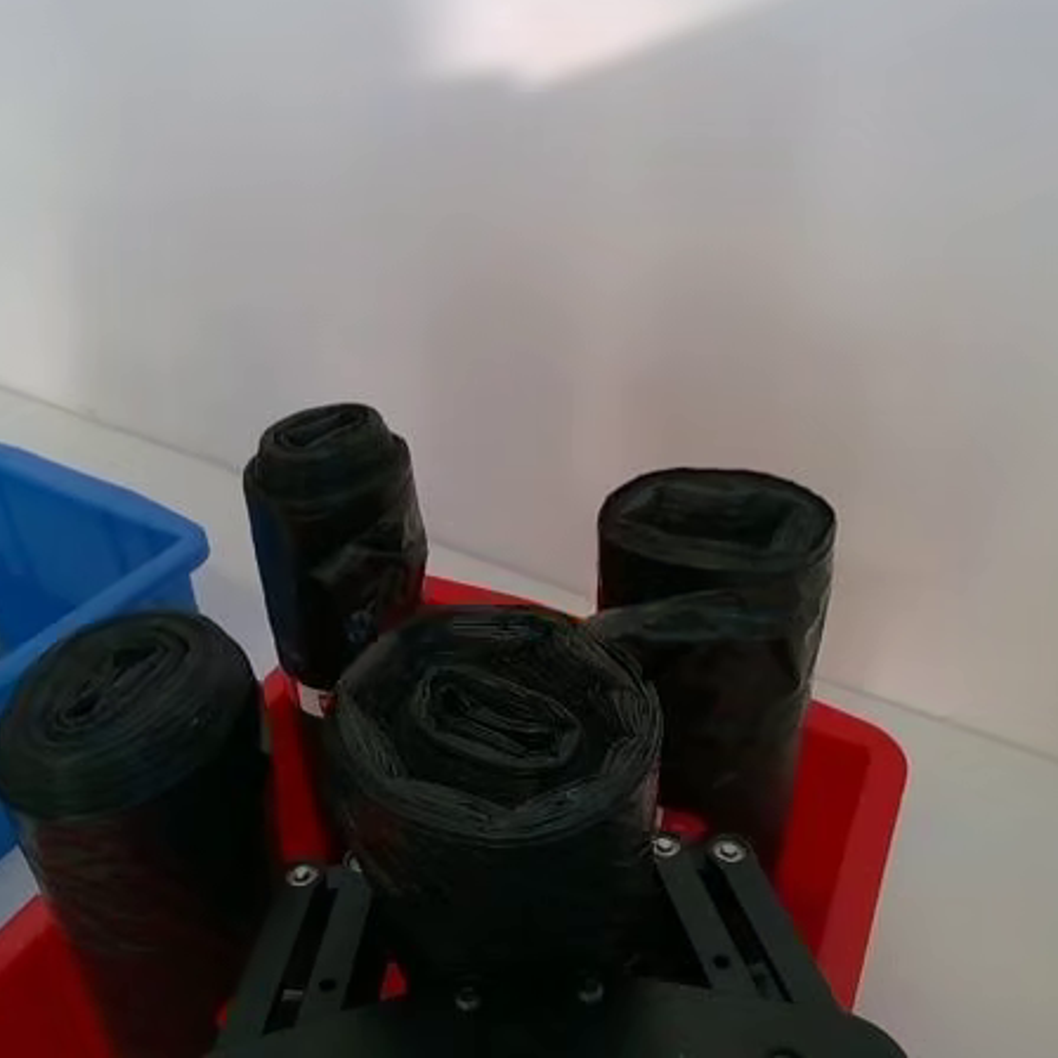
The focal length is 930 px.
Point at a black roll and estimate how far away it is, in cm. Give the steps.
Pixel: (126, 740)
Opposite edges: (19, 844), (262, 829)
Apparent size = √((262 - 19)² + (844 - 829)²) = 243 px
Real size ≈ 3.8 cm
Distance from the camera = focal length × real size / apparent size = 930 × 3.8 / 243 = 14.5 cm
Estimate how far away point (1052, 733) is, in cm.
33.5
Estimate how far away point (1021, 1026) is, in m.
0.263
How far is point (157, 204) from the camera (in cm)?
44.7
